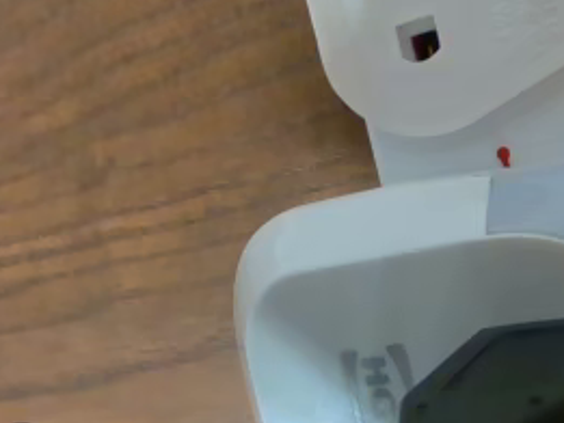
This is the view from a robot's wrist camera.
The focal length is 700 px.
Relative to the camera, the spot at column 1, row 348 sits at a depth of 20 centimeters.
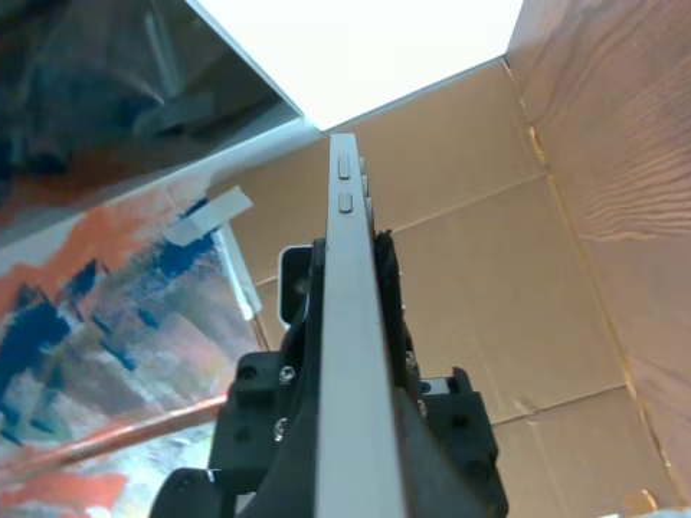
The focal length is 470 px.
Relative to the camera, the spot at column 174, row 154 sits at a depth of 91 centimeters.
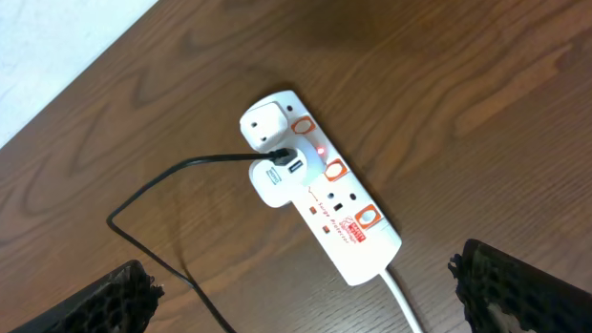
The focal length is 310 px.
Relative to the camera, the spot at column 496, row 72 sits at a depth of 29 centimeters.
